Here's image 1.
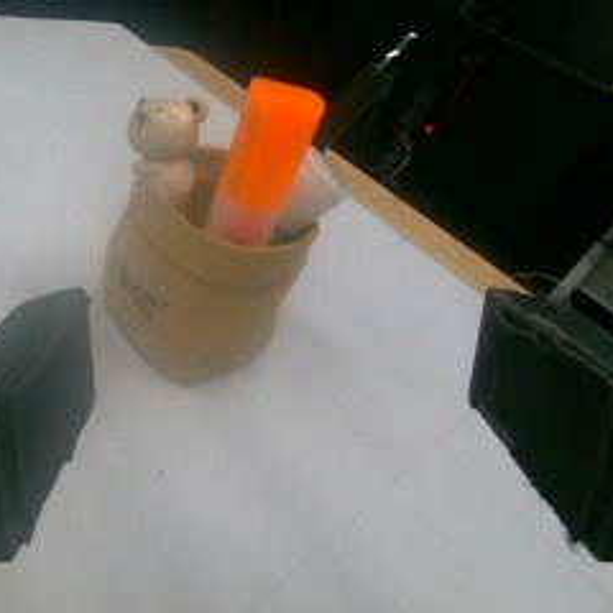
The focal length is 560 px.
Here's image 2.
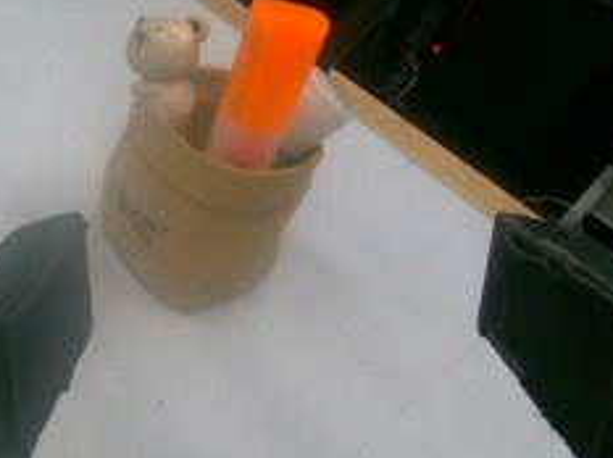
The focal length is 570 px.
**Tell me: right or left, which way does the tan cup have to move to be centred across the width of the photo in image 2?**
Right.

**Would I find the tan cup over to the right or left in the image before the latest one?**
Left.

